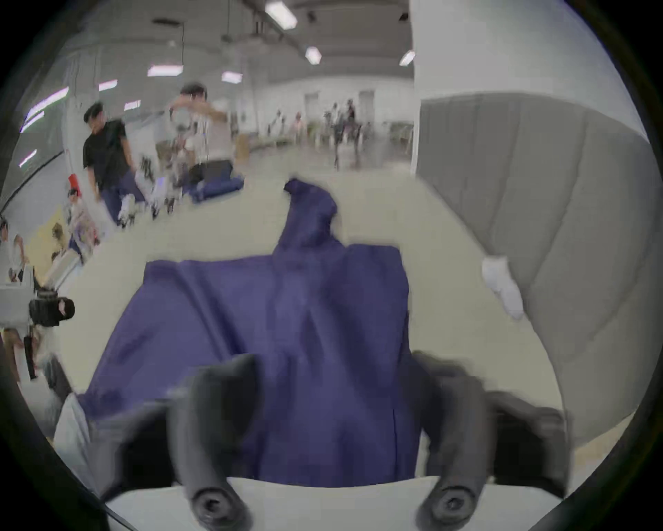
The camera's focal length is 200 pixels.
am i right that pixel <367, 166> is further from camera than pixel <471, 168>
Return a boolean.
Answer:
True
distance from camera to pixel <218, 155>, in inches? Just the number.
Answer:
46
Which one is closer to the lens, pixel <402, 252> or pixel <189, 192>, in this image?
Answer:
pixel <402, 252>
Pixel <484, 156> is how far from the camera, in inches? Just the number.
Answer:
13
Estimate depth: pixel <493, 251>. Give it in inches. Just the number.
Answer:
14
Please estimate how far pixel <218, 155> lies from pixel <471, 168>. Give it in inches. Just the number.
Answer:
61
